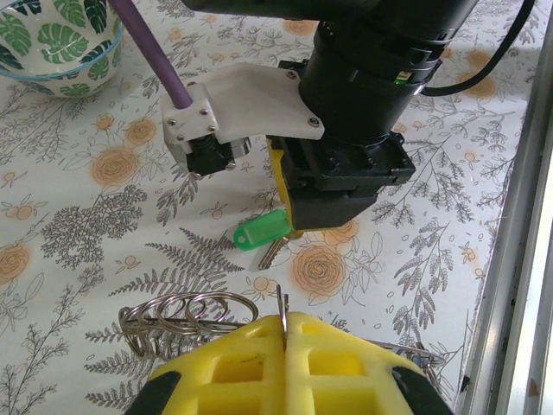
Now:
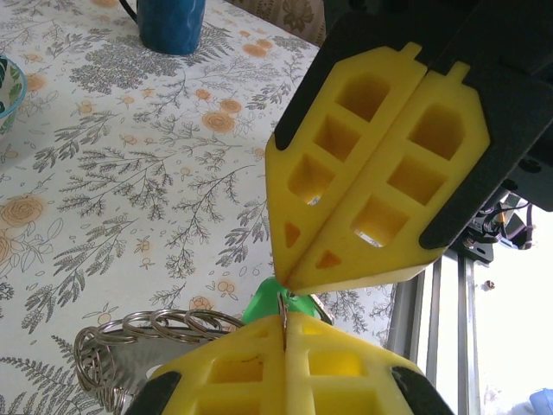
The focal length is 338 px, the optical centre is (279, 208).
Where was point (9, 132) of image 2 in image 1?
[120, 67]
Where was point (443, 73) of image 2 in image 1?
moved
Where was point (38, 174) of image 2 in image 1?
[147, 100]
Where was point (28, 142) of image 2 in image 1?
[135, 73]
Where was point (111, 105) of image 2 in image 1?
[196, 27]
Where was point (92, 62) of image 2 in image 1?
out of view
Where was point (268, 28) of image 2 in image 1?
out of view
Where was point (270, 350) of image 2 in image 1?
on the gripper
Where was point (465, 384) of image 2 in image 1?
out of view
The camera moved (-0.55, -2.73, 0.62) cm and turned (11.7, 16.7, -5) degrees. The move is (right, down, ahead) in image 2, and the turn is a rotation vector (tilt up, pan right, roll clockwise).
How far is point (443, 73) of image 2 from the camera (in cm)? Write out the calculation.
Same point in image 1: it moved, so can't triangulate
Depth: about 7.2 cm
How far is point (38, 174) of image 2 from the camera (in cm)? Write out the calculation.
Same point in image 1: (147, 100)
Lens distortion: small
Without the rotation = (147, 100) rotated by (-11.7, -16.7, 5) degrees = (35, 144)
Disparity in y = 144 - 174 = -30 px
Pixels from centre = 144 - 208 = -64 px
Depth = (focal length * move down - pixels from centre * move ahead) / disparity = (338 * (-2.73) - (-64) * 0.62) / (-30) = (-922.74 - (-39.68)) / (-30) = -883.06 / (-30) = 29.4 cm
